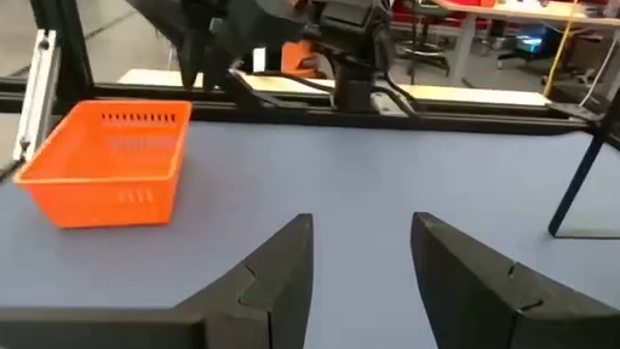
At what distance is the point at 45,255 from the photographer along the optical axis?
11.84 inches

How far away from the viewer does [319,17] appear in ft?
1.553

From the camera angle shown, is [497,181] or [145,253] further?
[497,181]

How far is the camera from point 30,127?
0.412 metres

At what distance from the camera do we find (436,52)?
3.042 m

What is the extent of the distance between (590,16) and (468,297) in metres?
2.556

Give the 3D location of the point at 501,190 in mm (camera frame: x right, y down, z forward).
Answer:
(206, 17, 412)

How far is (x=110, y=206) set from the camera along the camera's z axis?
1.020 ft

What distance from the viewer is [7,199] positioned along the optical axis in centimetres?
35.2

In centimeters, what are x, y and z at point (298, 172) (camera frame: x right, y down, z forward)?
(-1.2, -0.2, 41.9)

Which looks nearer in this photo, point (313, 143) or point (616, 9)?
point (313, 143)

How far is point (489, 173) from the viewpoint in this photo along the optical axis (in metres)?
0.440

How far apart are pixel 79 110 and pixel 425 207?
346 millimetres

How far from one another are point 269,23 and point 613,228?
372mm

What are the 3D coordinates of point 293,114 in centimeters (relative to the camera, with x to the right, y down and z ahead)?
(-2.1, -7.8, 50.8)

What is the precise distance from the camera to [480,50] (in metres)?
3.434

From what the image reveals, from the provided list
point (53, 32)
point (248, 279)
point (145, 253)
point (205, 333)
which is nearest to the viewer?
point (205, 333)

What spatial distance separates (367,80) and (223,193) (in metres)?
0.245

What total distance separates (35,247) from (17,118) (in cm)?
25.5

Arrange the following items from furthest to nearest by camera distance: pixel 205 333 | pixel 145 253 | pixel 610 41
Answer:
pixel 610 41 > pixel 145 253 > pixel 205 333

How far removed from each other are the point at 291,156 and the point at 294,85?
0.193 meters

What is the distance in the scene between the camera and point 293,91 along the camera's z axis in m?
0.571
